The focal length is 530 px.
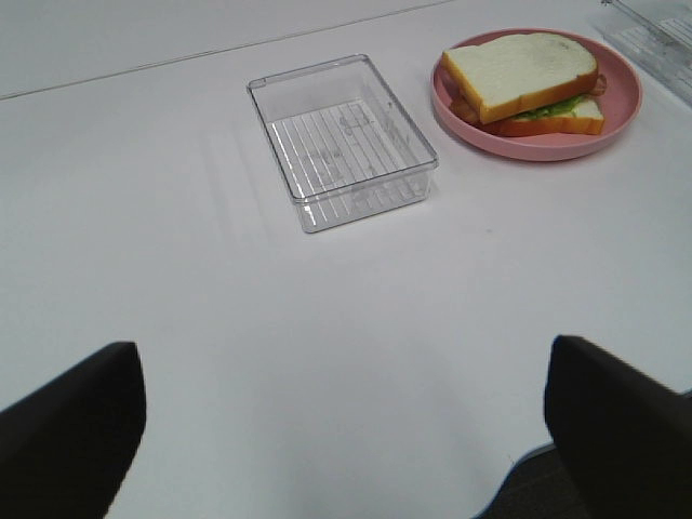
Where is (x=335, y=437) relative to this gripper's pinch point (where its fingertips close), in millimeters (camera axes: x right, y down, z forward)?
(-5, 102, 235)

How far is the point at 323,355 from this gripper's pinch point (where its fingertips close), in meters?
0.282

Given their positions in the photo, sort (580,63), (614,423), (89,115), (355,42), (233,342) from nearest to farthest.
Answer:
1. (614,423)
2. (233,342)
3. (580,63)
4. (89,115)
5. (355,42)

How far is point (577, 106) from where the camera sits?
1.745 ft

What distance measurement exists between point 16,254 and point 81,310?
0.325 ft

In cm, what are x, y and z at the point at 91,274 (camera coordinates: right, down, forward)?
(-21.5, 3.3, 45.8)

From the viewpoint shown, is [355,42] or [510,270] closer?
[510,270]

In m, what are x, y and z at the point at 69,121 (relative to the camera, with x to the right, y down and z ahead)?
(-0.307, -0.128, 0.603)

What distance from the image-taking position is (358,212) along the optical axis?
475mm

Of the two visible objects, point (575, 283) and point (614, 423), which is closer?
point (614, 423)

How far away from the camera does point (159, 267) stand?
45.9cm

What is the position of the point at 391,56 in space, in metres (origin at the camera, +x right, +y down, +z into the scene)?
(0.059, -0.220, 0.657)

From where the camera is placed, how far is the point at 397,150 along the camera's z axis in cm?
54.1

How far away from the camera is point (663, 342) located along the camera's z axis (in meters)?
0.389

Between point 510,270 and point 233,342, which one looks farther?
point 510,270

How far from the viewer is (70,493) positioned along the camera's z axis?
0.091 metres

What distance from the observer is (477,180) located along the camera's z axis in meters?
0.510

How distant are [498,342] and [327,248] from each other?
0.161m

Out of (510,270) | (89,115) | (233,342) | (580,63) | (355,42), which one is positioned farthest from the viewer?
(355,42)

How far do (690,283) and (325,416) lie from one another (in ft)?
0.987

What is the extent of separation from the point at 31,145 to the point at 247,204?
26.2 cm

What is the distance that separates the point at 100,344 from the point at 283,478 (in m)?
0.180

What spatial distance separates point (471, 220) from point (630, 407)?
394 millimetres

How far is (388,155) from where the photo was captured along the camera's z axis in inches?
21.21

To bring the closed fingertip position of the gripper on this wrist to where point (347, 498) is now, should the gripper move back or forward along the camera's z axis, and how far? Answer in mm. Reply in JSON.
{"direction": "forward", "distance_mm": 210}

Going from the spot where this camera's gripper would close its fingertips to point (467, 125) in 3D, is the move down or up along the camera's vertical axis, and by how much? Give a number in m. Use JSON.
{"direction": "up", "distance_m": 0.138}

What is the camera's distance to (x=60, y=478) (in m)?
0.087
